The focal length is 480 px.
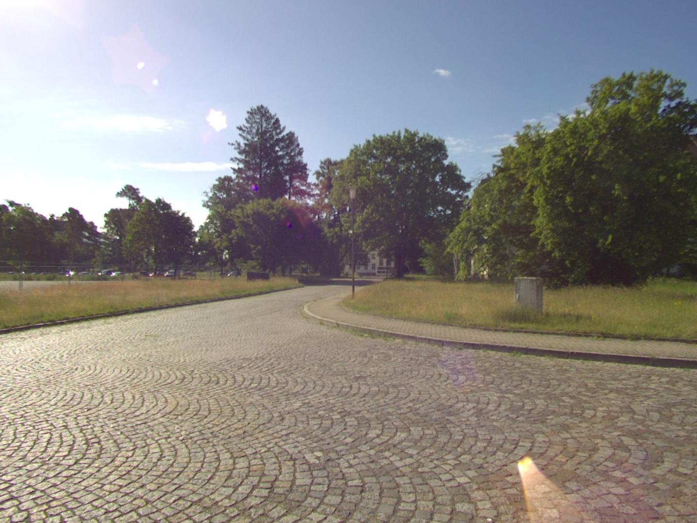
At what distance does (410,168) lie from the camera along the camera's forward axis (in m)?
58.8

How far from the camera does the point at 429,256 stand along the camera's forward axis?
2532 inches

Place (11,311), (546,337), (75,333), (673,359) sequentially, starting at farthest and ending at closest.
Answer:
(11,311) > (75,333) > (546,337) > (673,359)

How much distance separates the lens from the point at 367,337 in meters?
13.1

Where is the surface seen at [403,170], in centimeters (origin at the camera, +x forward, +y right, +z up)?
(5860, 659, 1067)

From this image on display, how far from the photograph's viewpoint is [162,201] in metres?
68.9

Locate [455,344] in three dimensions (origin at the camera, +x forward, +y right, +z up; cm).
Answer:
(1065, 231, -175)

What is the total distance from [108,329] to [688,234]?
2555cm

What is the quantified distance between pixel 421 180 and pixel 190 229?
3274 centimetres

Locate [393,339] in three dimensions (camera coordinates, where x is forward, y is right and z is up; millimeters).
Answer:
(12142, 1114, -1895)

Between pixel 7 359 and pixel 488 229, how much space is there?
974 inches

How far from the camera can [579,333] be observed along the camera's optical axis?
10.7 meters

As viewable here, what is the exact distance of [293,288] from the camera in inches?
1892

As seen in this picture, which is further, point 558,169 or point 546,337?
point 558,169

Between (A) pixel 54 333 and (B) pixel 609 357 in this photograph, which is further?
(A) pixel 54 333

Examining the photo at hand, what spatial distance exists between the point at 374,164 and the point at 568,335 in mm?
53297

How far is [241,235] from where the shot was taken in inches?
2421

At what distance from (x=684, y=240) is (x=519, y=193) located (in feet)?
27.9

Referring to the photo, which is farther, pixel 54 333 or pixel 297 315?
pixel 297 315

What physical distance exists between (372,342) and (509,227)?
20.5 meters

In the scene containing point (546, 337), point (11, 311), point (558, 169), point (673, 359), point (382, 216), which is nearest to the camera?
point (673, 359)

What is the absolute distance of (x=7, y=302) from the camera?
57.0ft

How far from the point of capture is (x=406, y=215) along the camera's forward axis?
5768cm
